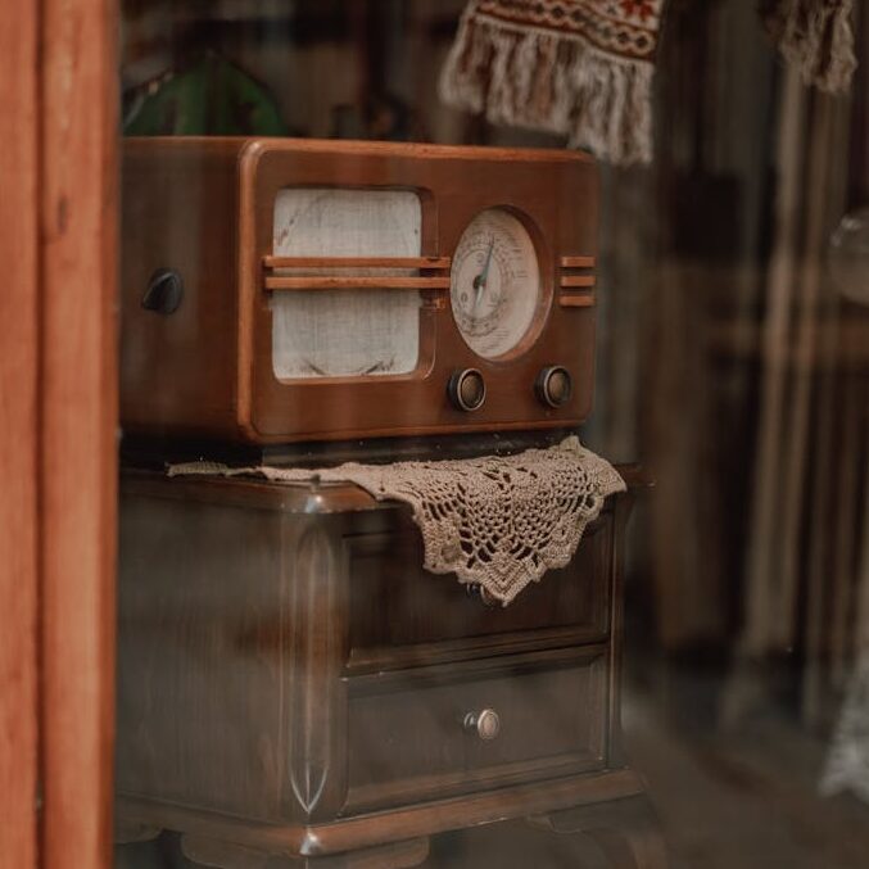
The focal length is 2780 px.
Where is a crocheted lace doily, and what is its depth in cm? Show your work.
Position in the image: (480, 506)
Endpoints: (168, 471), (592, 517)
Apparent size = √((592 - 168)² + (517 - 471)²) = 426 px
Real size ≈ 46.7 cm
Distance = focal length · real size / apparent size = 2780 · 46.7 / 426 = 304.8 cm
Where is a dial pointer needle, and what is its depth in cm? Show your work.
Position in the image: (483, 274)
Endpoints: (474, 306), (493, 235)
Apparent size = √((493 - 474)² + (306 - 235)²) = 73 px
Real size ≈ 8.1 cm
Distance = focal length · real size / apparent size = 2780 · 8.1 / 73 = 308.5 cm
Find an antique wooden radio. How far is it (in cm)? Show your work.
Position in the image: (352, 289)
Endpoints: (125, 289), (591, 289)
Apparent size = 591 - 125 = 466 px
Real size ≈ 50.3 cm
Distance = focal length · real size / apparent size = 2780 · 50.3 / 466 = 300.1 cm
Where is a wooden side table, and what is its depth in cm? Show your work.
Position in the image: (356, 684)
Endpoints: (121, 634), (618, 738)
Apparent size = √((618 - 121)² + (738 - 634)²) = 508 px
Real size ≈ 54.1 cm
Distance = focal length · real size / apparent size = 2780 · 54.1 / 508 = 296.1 cm
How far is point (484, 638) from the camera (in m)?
3.058
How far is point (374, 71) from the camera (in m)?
2.978
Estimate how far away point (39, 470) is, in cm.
274.7
